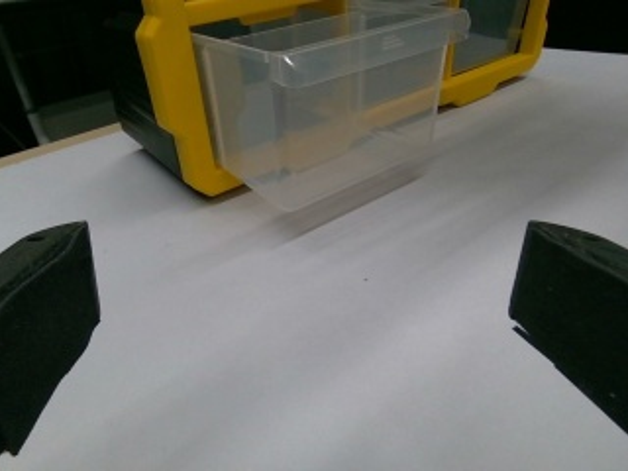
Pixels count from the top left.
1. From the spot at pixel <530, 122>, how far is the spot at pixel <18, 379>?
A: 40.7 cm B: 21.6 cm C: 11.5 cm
A
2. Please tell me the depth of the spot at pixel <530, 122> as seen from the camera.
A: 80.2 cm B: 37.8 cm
B
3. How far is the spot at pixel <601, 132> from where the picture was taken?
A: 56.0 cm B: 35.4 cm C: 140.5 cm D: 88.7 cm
B
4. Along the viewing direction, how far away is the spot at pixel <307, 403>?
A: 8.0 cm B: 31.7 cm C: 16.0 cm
C
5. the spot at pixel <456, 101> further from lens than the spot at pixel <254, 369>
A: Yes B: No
A
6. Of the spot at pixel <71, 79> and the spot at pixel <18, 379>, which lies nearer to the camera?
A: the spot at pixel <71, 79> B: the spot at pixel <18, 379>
B
